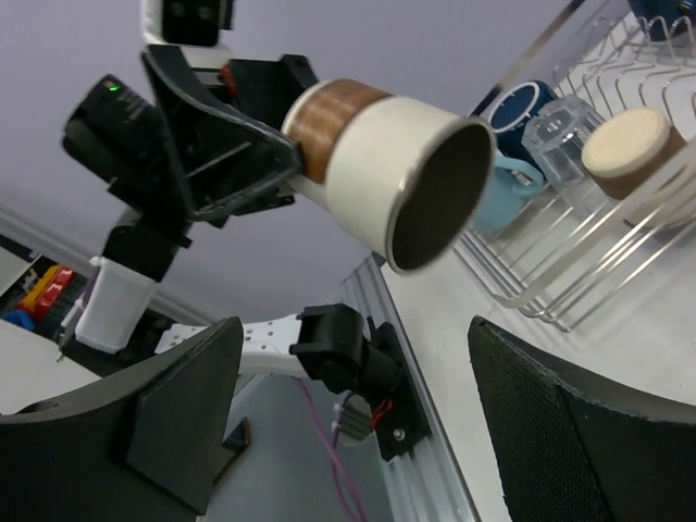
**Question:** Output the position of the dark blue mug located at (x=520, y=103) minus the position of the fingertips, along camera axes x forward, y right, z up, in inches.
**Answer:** 13.0, 7.3, 8.0

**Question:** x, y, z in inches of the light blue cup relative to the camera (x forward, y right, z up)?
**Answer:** 20.1, 6.9, 3.3

